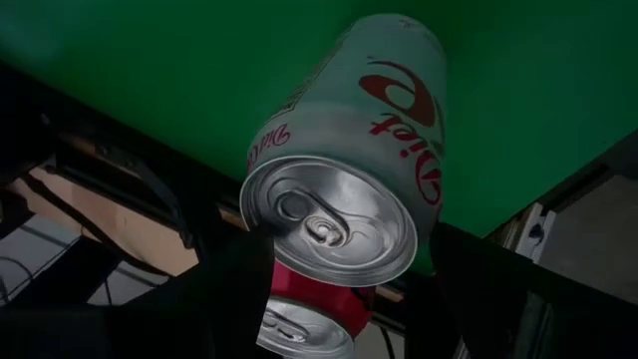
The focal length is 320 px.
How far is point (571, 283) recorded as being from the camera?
64 mm

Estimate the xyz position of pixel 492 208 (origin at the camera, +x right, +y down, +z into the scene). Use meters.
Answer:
(0.119, 0.018, 0.223)

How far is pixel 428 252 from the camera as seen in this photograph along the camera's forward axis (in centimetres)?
26.1

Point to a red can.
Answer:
[305, 319]

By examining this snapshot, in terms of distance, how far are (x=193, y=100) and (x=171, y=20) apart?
0.05 m

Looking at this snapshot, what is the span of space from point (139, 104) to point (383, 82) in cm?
19.5

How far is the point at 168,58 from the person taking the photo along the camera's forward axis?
205mm

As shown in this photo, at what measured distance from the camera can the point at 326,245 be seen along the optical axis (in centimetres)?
10.8

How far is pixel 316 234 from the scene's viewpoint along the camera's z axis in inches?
4.22

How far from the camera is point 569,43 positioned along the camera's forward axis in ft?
0.51

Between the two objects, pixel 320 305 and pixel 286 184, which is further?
pixel 320 305

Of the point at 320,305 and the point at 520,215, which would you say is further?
the point at 520,215

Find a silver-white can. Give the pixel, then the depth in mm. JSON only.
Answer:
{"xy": [350, 150], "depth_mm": 91}

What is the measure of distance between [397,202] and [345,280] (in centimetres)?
3.9

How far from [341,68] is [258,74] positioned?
0.10 m

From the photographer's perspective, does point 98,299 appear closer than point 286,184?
No

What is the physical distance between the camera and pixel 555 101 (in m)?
0.17

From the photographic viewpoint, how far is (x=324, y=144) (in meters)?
0.09

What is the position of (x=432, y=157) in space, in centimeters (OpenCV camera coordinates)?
(3.5, -0.8, 10.2)
